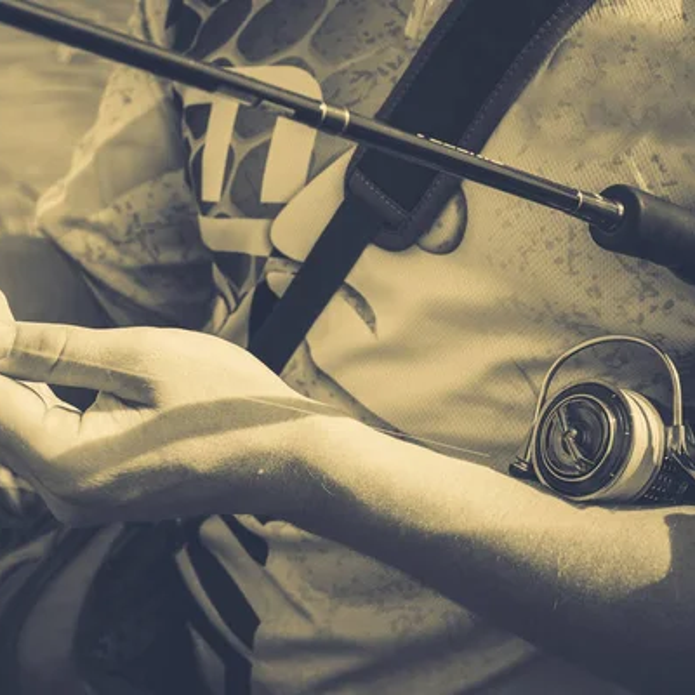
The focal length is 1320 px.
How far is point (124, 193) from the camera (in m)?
0.685
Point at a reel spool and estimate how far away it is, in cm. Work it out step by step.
Position in the image: (608, 438)
Endpoints: (532, 424), (687, 454)
Apparent span = √((687 − 532)² + (454 − 424)²) = 158 px
True span ≈ 5.6 cm
Distance from the camera = focal length × true span / apparent span = 1320 × 5.6 / 158 = 46.8 cm
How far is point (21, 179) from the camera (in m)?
0.598
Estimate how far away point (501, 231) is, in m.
0.521
